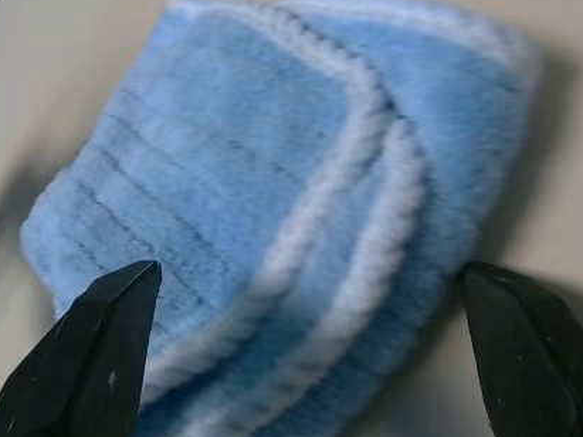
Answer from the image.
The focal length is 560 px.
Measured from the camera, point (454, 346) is twelve centimetres away.
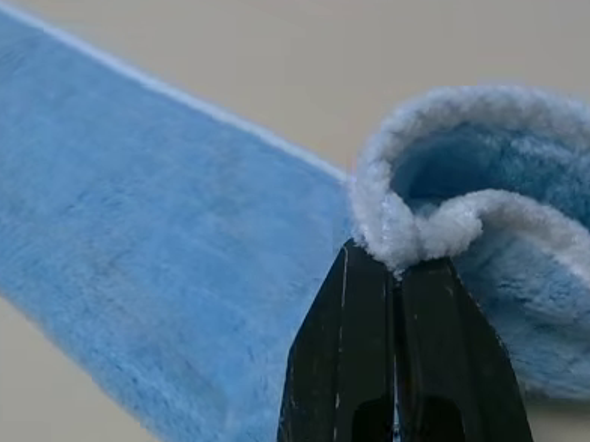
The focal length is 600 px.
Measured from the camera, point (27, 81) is thirty centimetres away.
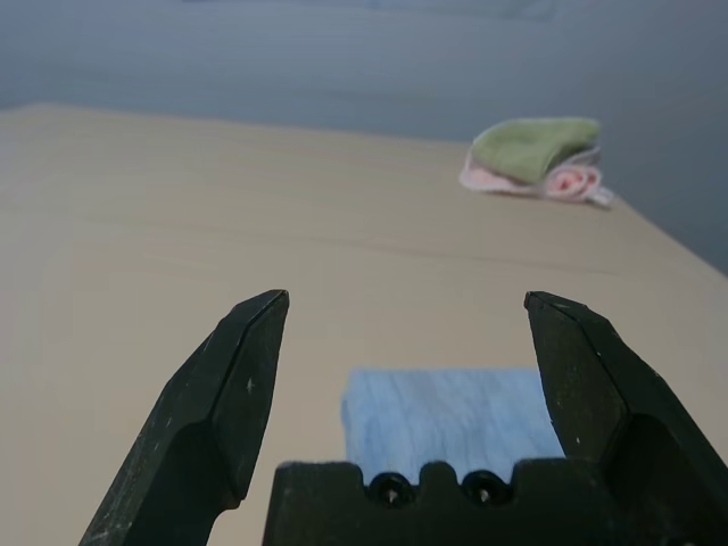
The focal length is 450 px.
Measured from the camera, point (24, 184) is fifty-six centimetres away.
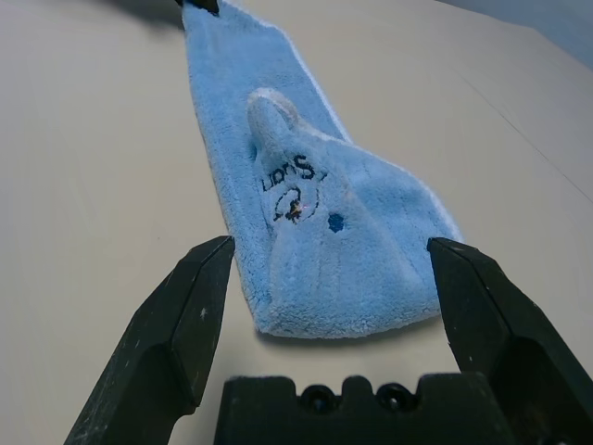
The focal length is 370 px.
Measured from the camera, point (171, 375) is eight centimetres away.
